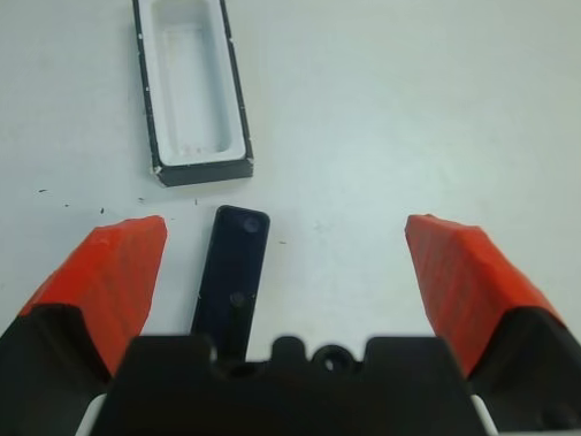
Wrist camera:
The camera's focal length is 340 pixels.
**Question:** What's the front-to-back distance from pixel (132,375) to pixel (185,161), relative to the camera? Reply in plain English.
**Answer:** With pixel (132,375) set to zero depth, pixel (185,161) sits at 116 millimeters.

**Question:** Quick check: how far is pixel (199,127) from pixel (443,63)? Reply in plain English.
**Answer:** Pixel (199,127) and pixel (443,63) are 159 millimeters apart.

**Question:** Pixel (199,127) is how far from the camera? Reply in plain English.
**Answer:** The camera sees pixel (199,127) at a depth of 192 millimeters.

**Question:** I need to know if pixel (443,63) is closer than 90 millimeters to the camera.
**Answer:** No

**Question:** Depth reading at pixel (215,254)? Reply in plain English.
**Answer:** Pixel (215,254) appears at a camera distance of 163 millimeters.

